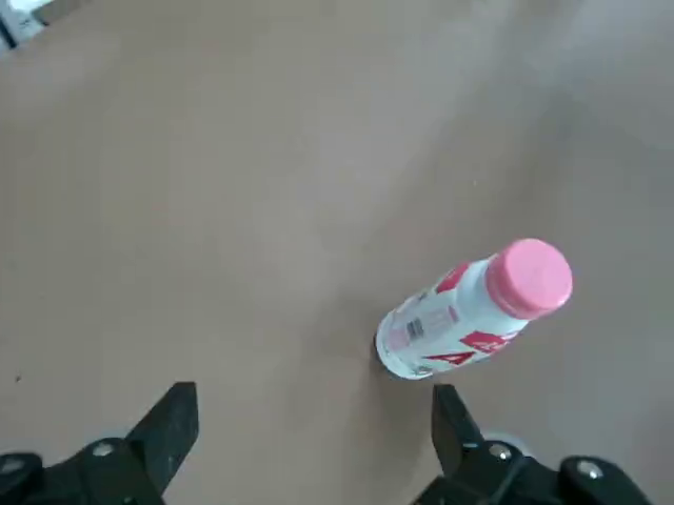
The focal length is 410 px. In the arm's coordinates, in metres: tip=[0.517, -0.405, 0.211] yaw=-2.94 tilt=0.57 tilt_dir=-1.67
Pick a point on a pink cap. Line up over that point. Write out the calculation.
Pink cap: pixel (530, 279)
Going straight down, the gripper lands at: (286, 416)
Error right in the picture ~ 0.110 m
Error up in the picture ~ 0.058 m
Picture right, in the arm's axes = (cos(yaw), sin(yaw)) = (cos(-2.94), sin(-2.94)) = (-0.980, -0.200)
Picture up, in the arm's axes = (-sin(yaw), cos(yaw)) = (0.200, -0.980)
Move = error right * picture right + error up * picture up = 0.110 * (-0.980, -0.200) + 0.058 * (0.200, -0.980) = (-0.096, -0.079) m
Target = tip + move = (0.517, -0.405) + (-0.096, -0.079) = (0.421, -0.484) m
Length of the move = sqrt((-0.096)**2 + (-0.079)**2) = 0.124 m
Lined up before moving (within 0.02 m)? 0.124 >= 0.02, so no
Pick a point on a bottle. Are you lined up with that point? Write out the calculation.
Bottle: pixel (459, 321)
Going straight down, the gripper lands at: (286, 416)
Error right in the picture ~ 0.093 m
Error up in the picture ~ 0.048 m
Picture right, in the arm's axes = (cos(yaw), sin(yaw)) = (cos(-2.94), sin(-2.94)) = (-0.980, -0.200)
Picture up, in the arm's axes = (-sin(yaw), cos(yaw)) = (0.200, -0.980)
Move = error right * picture right + error up * picture up = 0.093 * (-0.980, -0.200) + 0.048 * (0.200, -0.980) = (-0.082, -0.066) m
Target = tip + move = (0.517, -0.405) + (-0.082, -0.066) = (0.435, -0.471) m
Length of the move = sqrt((-0.082)**2 + (-0.066)**2) = 0.105 m
Lined up (within 0.02 m)? 0.105 >= 0.02, so no
